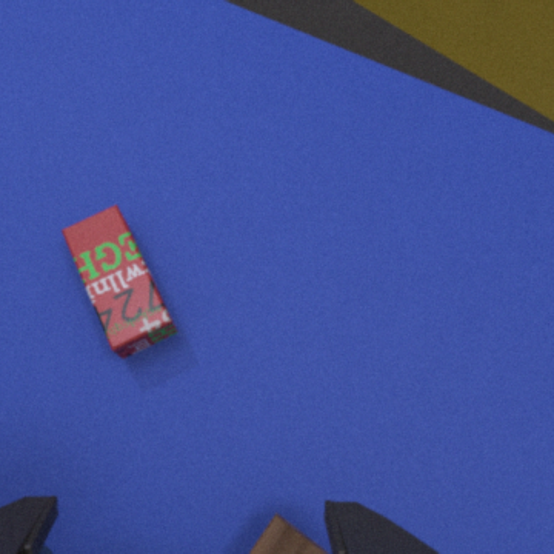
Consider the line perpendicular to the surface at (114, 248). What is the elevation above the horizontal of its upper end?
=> Around 90°.
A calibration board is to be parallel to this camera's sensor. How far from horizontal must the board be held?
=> Around 19°.
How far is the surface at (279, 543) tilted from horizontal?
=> Around 0°.
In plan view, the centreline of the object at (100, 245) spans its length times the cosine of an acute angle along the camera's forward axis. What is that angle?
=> Around 25°.
